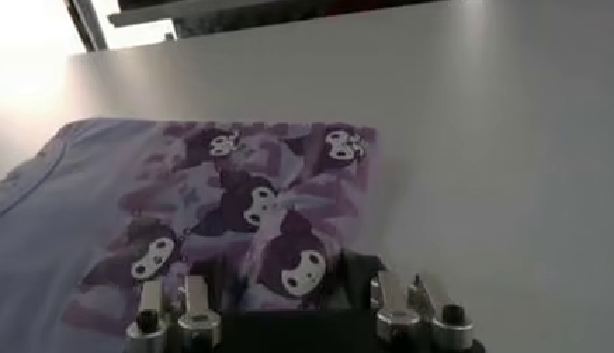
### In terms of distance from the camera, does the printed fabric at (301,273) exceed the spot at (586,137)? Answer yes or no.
no

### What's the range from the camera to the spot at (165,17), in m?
Close to 1.210 m.

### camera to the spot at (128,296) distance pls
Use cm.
Looks like 24.4 cm.

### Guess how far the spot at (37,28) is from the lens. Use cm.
It's 216.5 cm away.

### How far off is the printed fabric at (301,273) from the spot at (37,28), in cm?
Estimated: 247.8 cm.

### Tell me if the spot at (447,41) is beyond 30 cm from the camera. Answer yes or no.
yes

